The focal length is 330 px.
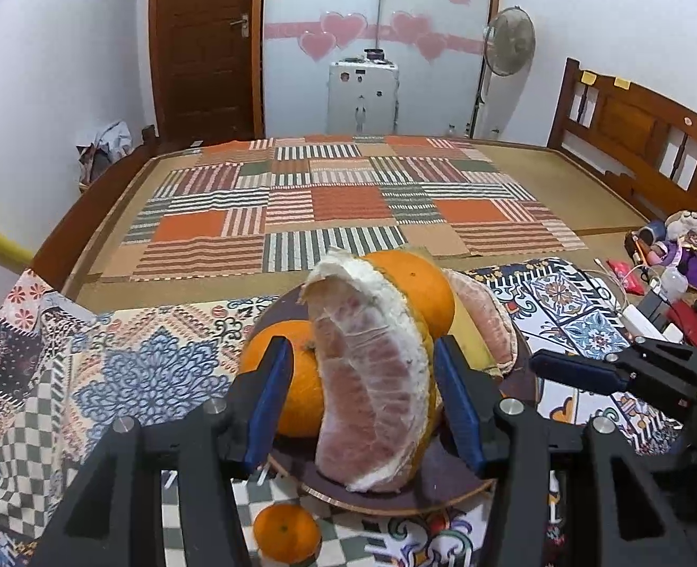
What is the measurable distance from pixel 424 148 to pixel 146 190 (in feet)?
3.166

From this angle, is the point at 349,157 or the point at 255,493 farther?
the point at 349,157

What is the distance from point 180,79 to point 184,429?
2.713 meters

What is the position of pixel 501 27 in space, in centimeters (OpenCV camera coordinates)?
(75.1, -126.1, 111.6)

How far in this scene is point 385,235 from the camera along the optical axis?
0.671 m

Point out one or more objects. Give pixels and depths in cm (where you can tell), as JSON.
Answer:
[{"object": "pomelo wedge", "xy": [375, 386], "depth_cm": 12.9}, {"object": "orange", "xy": [295, 386]}, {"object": "plate", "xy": [444, 481], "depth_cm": 14.4}, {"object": "patterned cloth", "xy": [152, 370], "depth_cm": 21.1}]

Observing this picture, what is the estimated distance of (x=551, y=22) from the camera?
1047mm

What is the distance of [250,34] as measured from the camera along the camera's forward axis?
1.380 metres

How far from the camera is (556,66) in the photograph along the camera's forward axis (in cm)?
115.8

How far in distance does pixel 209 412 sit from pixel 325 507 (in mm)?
120

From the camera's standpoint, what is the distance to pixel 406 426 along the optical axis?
12.5 centimetres

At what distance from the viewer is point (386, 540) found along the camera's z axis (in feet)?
0.438

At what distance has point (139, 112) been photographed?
188.2 centimetres

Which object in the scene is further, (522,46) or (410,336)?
(522,46)

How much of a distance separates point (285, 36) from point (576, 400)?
2.041 meters

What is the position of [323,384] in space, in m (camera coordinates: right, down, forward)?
(-0.012, 0.046, 0.142)

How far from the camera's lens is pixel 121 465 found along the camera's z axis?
52mm

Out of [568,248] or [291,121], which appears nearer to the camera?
[568,248]
